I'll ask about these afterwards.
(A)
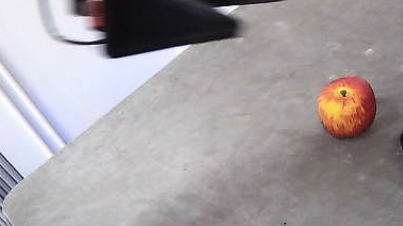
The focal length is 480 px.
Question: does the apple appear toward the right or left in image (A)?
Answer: right

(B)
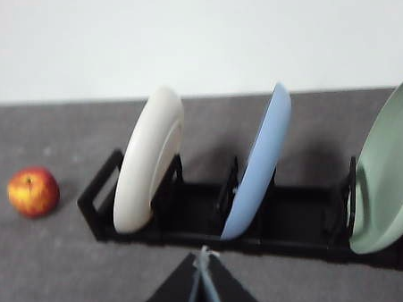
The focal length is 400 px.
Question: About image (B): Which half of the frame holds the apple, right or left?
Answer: left

